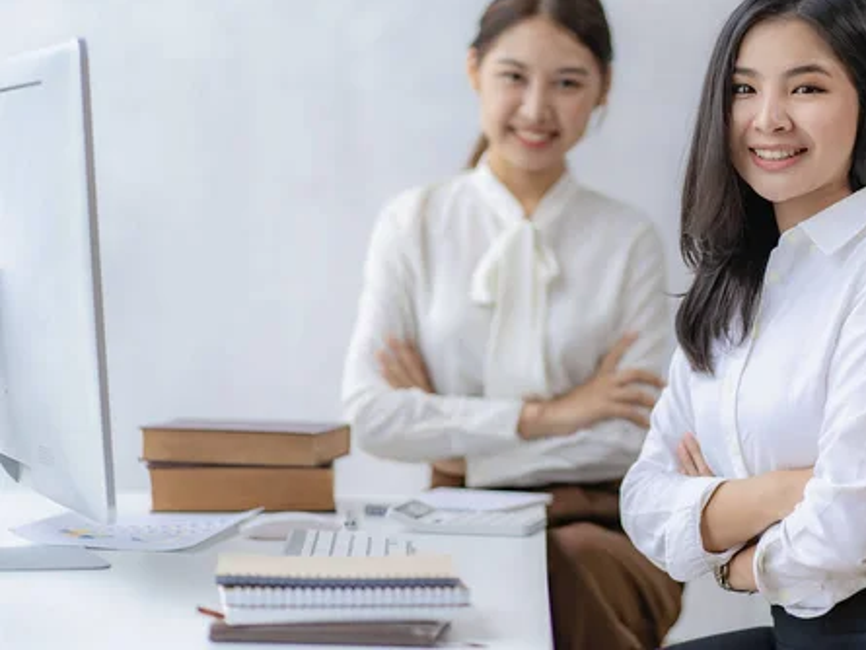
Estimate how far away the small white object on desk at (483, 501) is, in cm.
227.2
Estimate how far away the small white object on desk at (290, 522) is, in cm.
216.6
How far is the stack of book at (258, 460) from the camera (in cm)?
226.0
